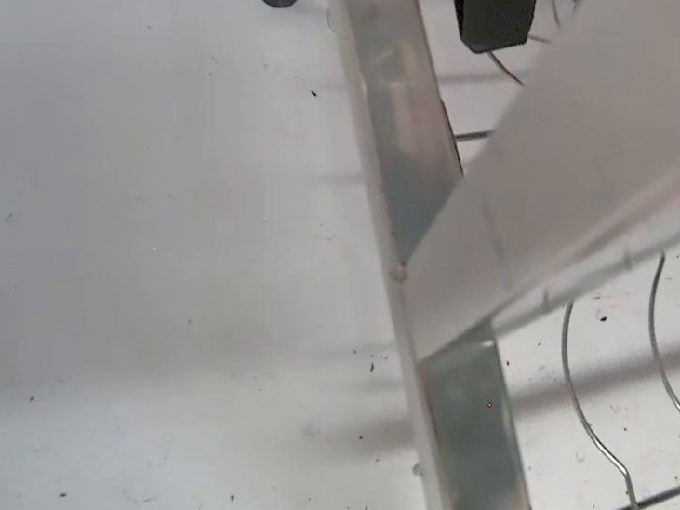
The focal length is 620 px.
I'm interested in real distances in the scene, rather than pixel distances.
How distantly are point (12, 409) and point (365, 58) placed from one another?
17.6 cm

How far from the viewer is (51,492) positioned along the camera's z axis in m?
0.218

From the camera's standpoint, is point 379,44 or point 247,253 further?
point 247,253

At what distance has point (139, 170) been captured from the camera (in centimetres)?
24.6

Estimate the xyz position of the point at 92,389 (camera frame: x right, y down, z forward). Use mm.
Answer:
(-74, 40, 226)

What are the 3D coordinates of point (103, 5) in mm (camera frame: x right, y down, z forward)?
(-82, -86, 261)

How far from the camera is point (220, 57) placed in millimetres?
260

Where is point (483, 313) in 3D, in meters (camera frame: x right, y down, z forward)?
(0.017, 0.006, 0.071)

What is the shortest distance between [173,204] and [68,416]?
7.2 cm

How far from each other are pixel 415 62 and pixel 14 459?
7.18 inches

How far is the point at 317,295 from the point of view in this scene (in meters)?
0.239

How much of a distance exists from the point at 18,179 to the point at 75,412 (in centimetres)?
7.6

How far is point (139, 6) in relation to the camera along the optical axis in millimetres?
263

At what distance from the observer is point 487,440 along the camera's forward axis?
8.1 centimetres

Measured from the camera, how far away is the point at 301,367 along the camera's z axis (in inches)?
9.11

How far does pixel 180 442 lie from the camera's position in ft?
0.732

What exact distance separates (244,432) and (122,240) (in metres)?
0.074

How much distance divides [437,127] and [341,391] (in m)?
0.150

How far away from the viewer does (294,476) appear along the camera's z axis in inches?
8.75
